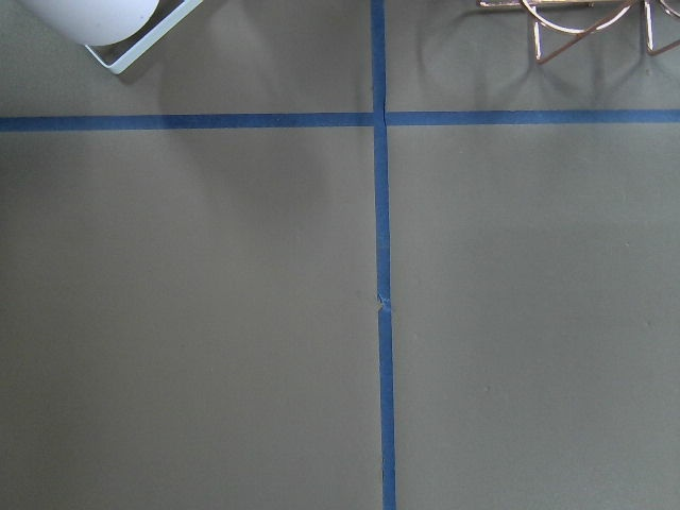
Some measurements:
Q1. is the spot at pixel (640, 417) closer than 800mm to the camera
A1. Yes

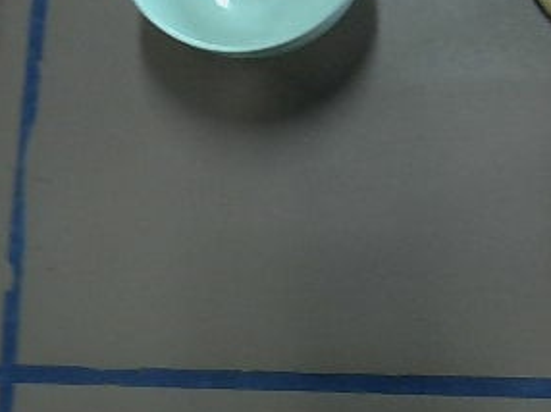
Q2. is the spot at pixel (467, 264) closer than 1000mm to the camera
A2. Yes

